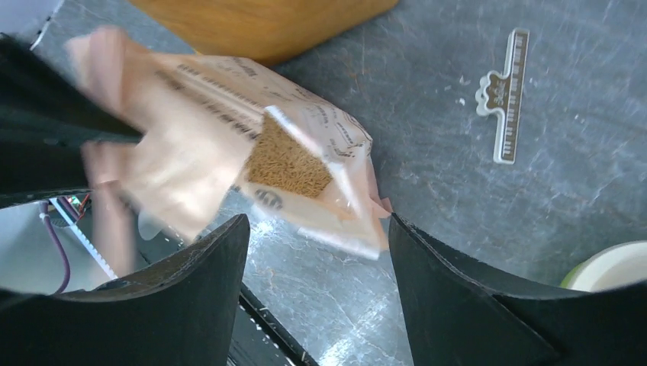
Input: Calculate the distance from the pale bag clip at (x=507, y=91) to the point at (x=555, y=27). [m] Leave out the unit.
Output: 0.089
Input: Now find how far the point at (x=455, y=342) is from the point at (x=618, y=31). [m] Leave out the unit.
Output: 0.438
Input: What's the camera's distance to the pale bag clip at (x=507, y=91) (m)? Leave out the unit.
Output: 0.360
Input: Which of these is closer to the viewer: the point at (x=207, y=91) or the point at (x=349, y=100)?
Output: point at (x=207, y=91)
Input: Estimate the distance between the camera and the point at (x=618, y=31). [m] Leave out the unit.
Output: 0.346
